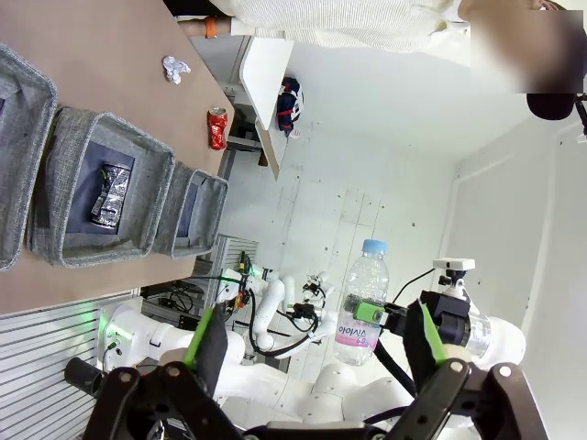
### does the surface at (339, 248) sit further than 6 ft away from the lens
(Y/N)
Y.

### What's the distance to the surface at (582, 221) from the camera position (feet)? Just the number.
4.6

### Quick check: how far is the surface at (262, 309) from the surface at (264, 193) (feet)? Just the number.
6.7

